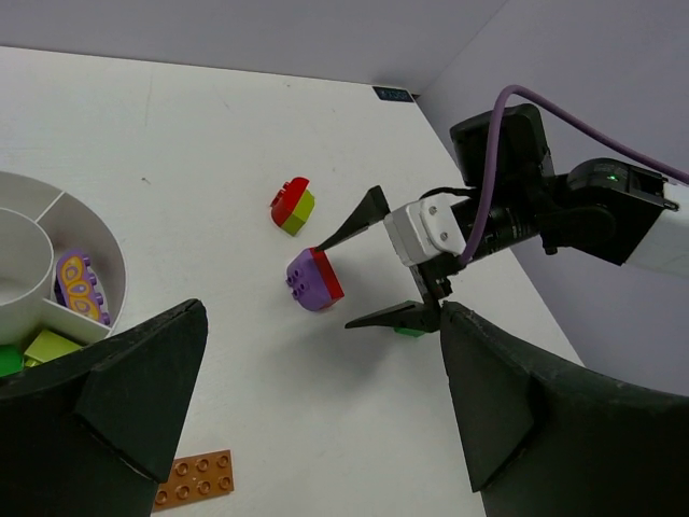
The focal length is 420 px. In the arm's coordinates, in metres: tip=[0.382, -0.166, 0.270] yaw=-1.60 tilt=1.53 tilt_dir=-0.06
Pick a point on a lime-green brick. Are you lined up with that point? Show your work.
Lime-green brick: pixel (48, 344)
Where the gripper would land if lowered vertically: (152, 449)
Error right in the image: about -0.088 m
Error up in the image: about 0.041 m
Image right, in the arm's axes = (cos(yaw), sin(yaw)) = (cos(-1.60), sin(-1.60)) = (-0.029, -1.000)
Image up, in the arm's axes = (-sin(yaw), cos(yaw)) = (1.000, -0.029)
Move = error right * image right + error up * image up = -0.088 * (-0.029, -1.000) + 0.041 * (1.000, -0.029) = (0.044, 0.087) m
New position = tip + move = (0.382, -0.166) + (0.044, 0.087) = (0.426, -0.079) m
Length of the move = sqrt(0.044^2 + 0.087^2) = 0.097 m
Lined up (within 0.02 m)? 0.097 >= 0.02, so no
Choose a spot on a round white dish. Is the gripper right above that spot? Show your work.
Round white dish: pixel (113, 280)
Where the gripper would land if lowered vertically: (152, 449)
Error right in the image: about -0.067 m
Error up in the image: about 0.091 m
Image right, in the arm's axes = (cos(yaw), sin(yaw)) = (cos(-1.60), sin(-1.60)) = (-0.029, -1.000)
Image up, in the arm's axes = (-sin(yaw), cos(yaw)) = (1.000, -0.029)
Move = error right * image right + error up * image up = -0.067 * (-0.029, -1.000) + 0.091 * (1.000, -0.029) = (0.093, 0.064) m
New position = tip + move = (0.382, -0.166) + (0.093, 0.064) = (0.475, -0.102) m
Length of the move = sqrt(0.093^2 + 0.064^2) = 0.113 m
Lined up (within 0.02 m)? 0.113 >= 0.02, so no
